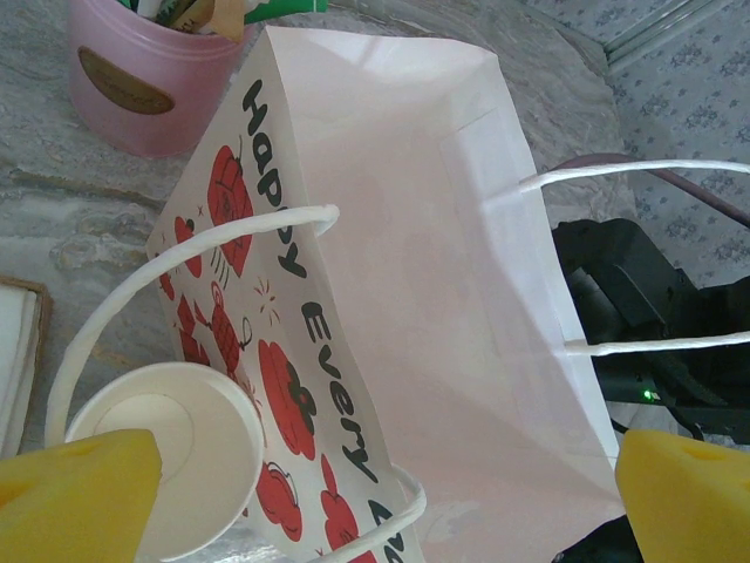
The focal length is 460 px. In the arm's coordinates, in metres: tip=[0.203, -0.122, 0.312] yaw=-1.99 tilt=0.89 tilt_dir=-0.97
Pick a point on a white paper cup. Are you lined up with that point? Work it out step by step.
White paper cup: pixel (202, 419)
Spot straight below the gripper: (176, 424)
Gap right in the image ≈ 0.013 m
Gap up in the image ≈ 0.003 m
Image right, in the arm's axes = (cos(yaw), sin(yaw)) = (cos(-1.99), sin(-1.99)) = (-0.407, -0.913)
Image up, in the arm's axes = (-sin(yaw), cos(yaw)) = (0.913, -0.407)
Move = gap right * image right + gap up * image up = 0.013 * (-0.407, -0.913) + 0.003 * (0.913, -0.407) = (-0.003, -0.013) m
Target = tip + move = (0.203, -0.122) + (-0.003, -0.013) = (0.200, -0.135) m
Distance to move = sqrt((-0.003)^2 + (-0.013)^2) = 0.013 m
Lined up (within 0.02 m)? 0.013 < 0.02, so yes
